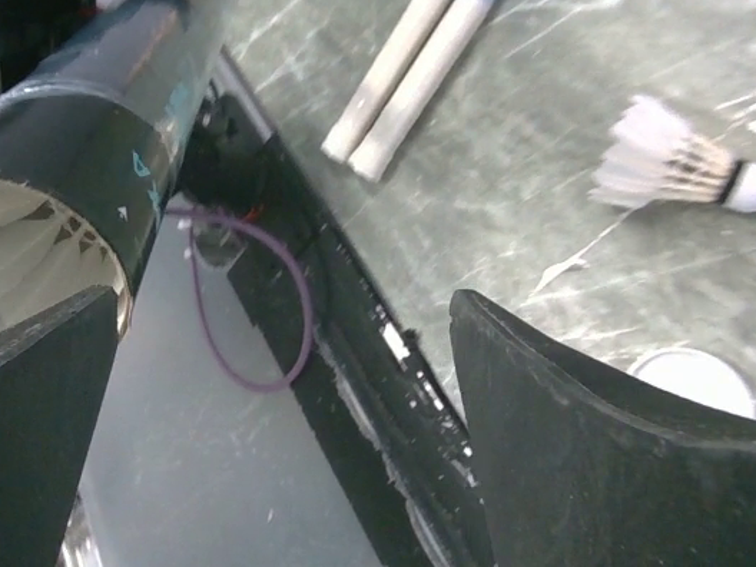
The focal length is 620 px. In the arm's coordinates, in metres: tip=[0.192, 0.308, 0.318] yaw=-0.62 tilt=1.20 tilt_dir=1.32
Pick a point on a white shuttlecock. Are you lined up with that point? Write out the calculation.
White shuttlecock: at (662, 162)
Going straight down, the gripper lands at: (643, 321)
Error right in the image ≈ 0.029 m
Error up in the image ≈ 0.083 m
Image right, in the arm's axes = (cos(yaw), sin(yaw)) = (cos(-0.62), sin(-0.62)) = (0.814, -0.581)
Image up, in the arm's axes = (-sin(yaw), cos(yaw)) = (0.581, 0.814)
Move = error right * image right + error up * image up = 0.029 * (0.814, -0.581) + 0.083 * (0.581, 0.814) = (0.072, 0.051) m
Target = tip + move = (0.192, 0.308) + (0.072, 0.051) = (0.264, 0.359) m
Length of the move = sqrt(0.072^2 + 0.051^2) = 0.088 m
Lined up (within 0.02 m)? 0.088 >= 0.02, so no
